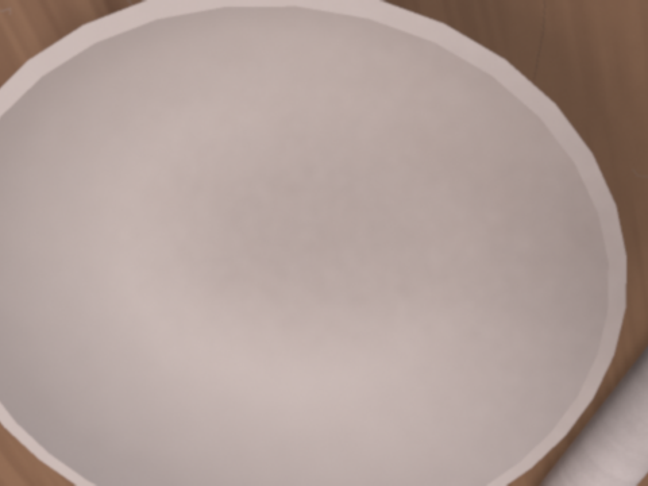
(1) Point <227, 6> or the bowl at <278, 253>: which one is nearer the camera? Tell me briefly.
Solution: That's point <227, 6>.
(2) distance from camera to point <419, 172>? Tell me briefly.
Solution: Its depth is about 0.156 metres.
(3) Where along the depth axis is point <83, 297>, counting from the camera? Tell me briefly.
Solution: The depth is 0.169 metres.
